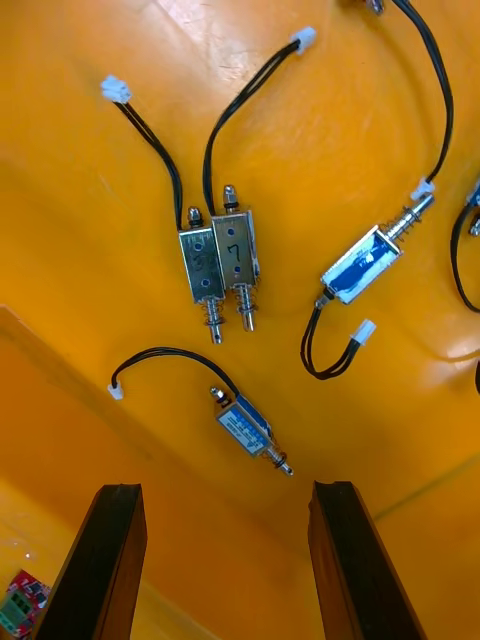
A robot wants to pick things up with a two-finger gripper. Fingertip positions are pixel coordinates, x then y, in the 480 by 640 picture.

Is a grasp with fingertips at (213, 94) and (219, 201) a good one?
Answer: No

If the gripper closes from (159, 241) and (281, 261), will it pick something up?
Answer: Yes

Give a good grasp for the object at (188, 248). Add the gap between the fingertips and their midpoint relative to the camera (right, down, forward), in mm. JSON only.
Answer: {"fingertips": [[165, 176], [278, 196]], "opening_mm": 45, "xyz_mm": [-3, -49, 154]}

